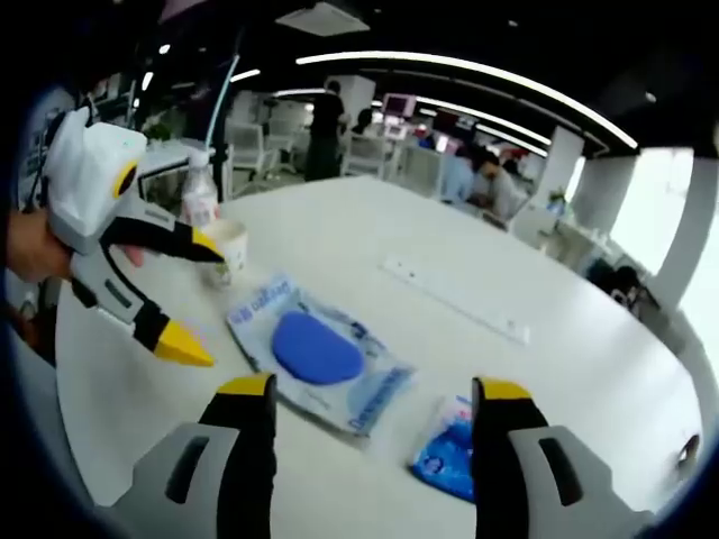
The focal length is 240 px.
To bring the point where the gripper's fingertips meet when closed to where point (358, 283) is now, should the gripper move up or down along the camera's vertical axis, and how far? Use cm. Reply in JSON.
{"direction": "up", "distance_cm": 4.0}

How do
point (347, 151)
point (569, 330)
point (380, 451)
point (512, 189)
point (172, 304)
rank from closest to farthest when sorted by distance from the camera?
1. point (380, 451)
2. point (172, 304)
3. point (569, 330)
4. point (512, 189)
5. point (347, 151)

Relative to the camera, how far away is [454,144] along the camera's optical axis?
270.8 centimetres

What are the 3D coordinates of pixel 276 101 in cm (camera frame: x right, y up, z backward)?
(-212.8, 390.1, -405.0)

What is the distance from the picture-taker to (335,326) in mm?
282

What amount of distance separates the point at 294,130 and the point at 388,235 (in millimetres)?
3779

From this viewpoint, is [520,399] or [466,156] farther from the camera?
[466,156]

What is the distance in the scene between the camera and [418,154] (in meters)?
1.932

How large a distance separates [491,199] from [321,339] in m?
2.120

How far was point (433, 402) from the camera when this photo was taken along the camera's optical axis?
0.736ft

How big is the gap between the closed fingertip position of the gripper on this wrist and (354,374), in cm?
11.2

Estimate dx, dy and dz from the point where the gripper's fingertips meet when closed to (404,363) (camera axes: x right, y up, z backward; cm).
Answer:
(2.7, -4.6, -12.6)

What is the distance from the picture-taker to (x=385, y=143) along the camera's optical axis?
2.582 m

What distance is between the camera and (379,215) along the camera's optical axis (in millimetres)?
631

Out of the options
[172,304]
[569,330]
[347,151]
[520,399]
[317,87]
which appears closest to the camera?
[520,399]

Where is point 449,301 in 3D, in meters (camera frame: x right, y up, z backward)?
(0.131, -0.047, -0.380)

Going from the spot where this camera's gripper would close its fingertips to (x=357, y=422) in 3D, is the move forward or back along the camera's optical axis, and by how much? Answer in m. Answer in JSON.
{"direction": "forward", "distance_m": 0.048}

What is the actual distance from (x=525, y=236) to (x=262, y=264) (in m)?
2.756

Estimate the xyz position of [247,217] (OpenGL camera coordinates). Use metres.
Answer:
(-0.283, 0.129, -0.486)

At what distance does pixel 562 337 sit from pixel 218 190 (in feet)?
3.254

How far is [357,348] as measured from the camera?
0.837 feet

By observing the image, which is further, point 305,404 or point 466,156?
point 466,156

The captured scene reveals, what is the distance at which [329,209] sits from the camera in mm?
601

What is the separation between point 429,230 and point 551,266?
470mm

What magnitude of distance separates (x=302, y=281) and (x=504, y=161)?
5590mm

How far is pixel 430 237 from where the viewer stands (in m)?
0.579
